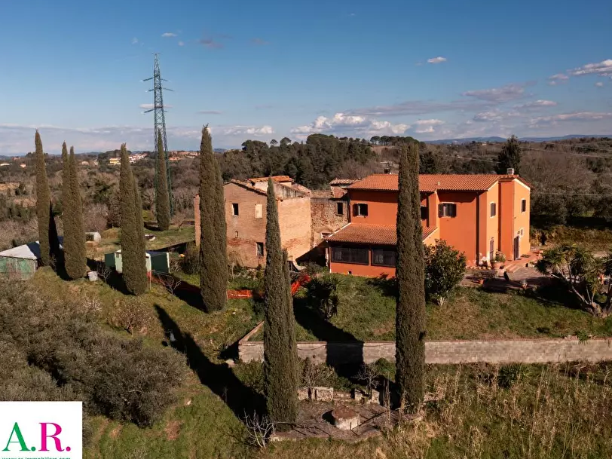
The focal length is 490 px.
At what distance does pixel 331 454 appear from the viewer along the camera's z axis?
14.6m

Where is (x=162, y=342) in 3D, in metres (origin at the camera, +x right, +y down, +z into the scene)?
(-6.49, 5.11, 22.11)

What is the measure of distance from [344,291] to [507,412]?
970cm

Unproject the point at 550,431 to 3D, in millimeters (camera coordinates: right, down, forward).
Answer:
(7263, 5994, 14399)

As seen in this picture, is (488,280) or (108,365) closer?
(108,365)

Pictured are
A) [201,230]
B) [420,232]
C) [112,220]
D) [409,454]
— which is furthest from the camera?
[112,220]

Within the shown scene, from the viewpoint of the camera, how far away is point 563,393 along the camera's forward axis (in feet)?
53.5

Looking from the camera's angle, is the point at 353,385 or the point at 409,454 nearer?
the point at 409,454

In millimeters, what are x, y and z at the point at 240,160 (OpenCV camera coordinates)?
(-9855, -10393, 73506)

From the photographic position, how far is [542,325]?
2002 centimetres

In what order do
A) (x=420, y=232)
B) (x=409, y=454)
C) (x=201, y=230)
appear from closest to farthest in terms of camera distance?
1. (x=409, y=454)
2. (x=420, y=232)
3. (x=201, y=230)

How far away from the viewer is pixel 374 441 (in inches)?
586

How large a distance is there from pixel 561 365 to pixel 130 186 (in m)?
21.9

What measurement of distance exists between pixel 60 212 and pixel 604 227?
2021 inches

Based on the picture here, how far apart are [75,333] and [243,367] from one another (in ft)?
21.1

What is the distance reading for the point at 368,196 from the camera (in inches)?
1136

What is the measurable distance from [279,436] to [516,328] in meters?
10.8

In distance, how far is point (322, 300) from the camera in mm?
22287

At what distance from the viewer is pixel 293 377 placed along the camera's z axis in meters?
16.1

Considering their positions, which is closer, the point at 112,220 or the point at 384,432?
the point at 384,432

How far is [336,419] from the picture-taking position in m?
15.7

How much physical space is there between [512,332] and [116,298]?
19.5 m

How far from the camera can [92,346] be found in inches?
675
